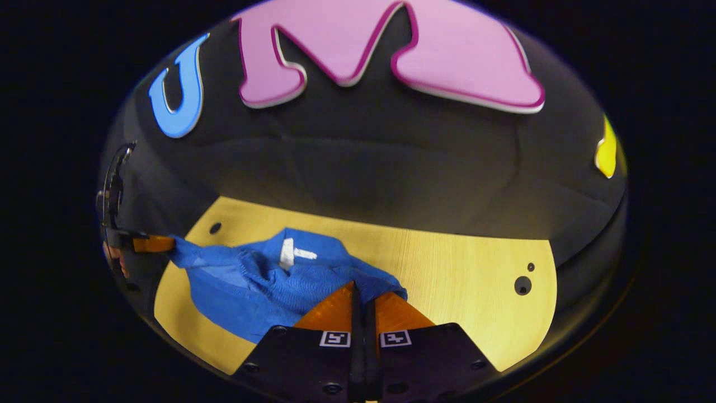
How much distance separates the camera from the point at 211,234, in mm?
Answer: ~435 millimeters.
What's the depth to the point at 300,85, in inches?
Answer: ~6.3 inches.
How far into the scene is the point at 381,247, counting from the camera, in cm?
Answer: ~36.8 centimeters.
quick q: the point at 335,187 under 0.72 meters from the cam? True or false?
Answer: True.
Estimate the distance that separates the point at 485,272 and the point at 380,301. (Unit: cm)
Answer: ~31.4 centimeters.
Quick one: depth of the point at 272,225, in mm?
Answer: ~447 millimeters.
